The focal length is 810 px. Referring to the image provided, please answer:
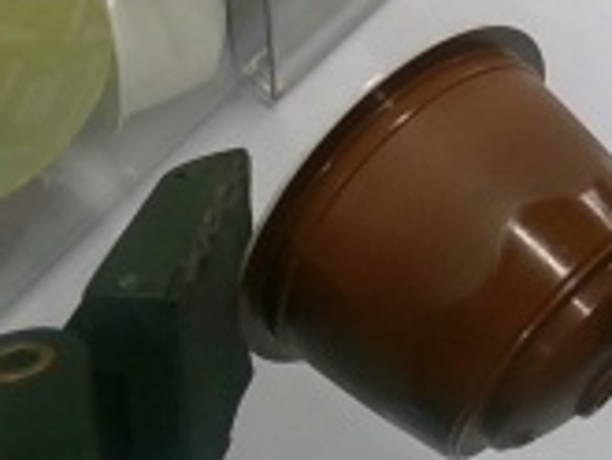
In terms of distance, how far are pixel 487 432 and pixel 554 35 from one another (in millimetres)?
175

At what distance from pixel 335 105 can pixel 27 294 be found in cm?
9.4

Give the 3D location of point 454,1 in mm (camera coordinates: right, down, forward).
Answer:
(45, -69, 236)

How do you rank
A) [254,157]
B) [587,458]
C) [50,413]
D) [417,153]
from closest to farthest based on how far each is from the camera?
[50,413] → [417,153] → [587,458] → [254,157]

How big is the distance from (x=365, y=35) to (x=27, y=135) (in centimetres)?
11.0

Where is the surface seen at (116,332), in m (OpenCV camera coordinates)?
(-0.016, 0.009, 0.073)

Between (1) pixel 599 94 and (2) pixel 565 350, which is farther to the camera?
(1) pixel 599 94

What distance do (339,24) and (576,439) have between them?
0.427 ft

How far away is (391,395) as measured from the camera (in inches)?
3.54

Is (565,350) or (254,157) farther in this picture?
(254,157)

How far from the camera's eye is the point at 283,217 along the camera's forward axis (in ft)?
0.295

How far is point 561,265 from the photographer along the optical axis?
81 millimetres

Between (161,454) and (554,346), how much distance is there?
39 millimetres

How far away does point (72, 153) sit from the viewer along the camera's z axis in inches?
7.25

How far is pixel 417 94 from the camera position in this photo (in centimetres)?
8.7

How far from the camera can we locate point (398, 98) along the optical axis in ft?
0.286

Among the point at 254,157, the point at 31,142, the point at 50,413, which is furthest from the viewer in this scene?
the point at 254,157

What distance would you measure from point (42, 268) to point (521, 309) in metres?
0.156

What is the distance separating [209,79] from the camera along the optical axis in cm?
20.4

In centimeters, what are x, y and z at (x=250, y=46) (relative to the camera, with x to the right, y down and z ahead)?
(-1.4, -4.7, 20.6)

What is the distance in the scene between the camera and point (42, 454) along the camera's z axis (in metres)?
0.060

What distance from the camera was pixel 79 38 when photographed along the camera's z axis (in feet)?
0.487

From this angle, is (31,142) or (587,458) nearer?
(31,142)
